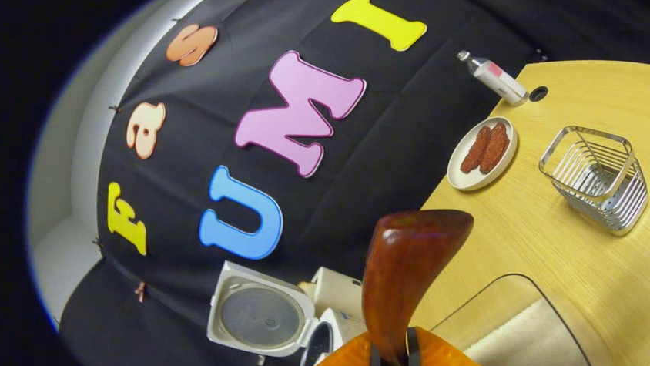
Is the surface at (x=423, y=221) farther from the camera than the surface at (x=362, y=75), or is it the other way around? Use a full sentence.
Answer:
Given the surface at (x=423, y=221) and the surface at (x=362, y=75), the farther one from the lens is the surface at (x=362, y=75).
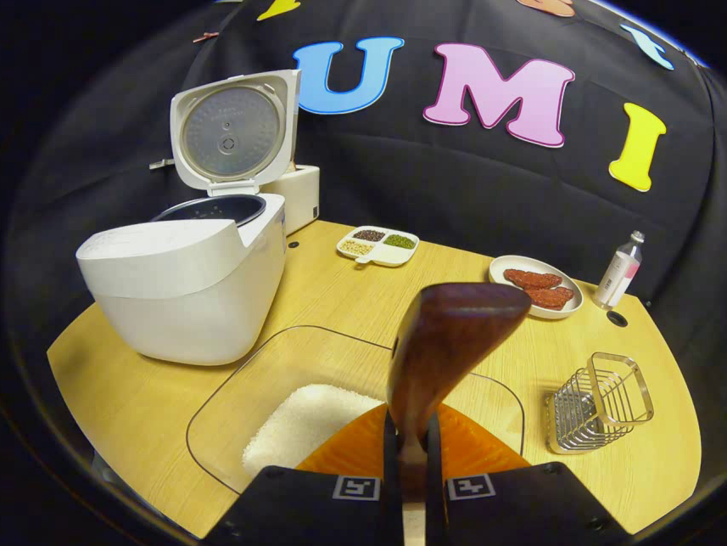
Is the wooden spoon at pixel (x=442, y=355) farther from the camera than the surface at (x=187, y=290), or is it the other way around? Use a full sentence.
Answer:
Given the wooden spoon at pixel (x=442, y=355) and the surface at (x=187, y=290), the farther one from the lens is the surface at (x=187, y=290).
